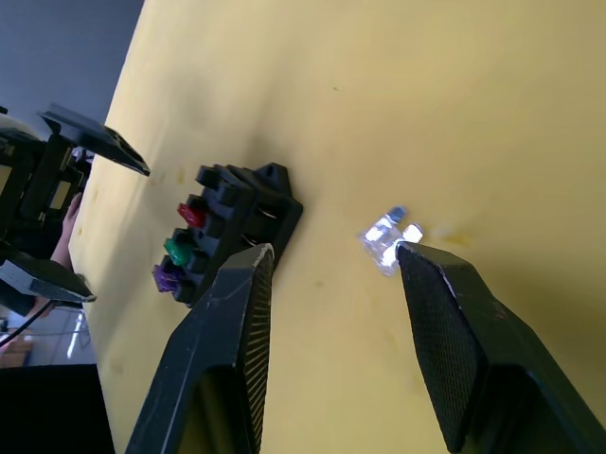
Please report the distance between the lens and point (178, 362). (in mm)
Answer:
60
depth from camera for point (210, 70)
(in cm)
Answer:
27.0
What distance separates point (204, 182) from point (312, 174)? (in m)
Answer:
0.052
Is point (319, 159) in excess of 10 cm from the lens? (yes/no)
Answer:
yes
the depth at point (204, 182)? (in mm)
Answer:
176
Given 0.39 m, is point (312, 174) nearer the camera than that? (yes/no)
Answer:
yes
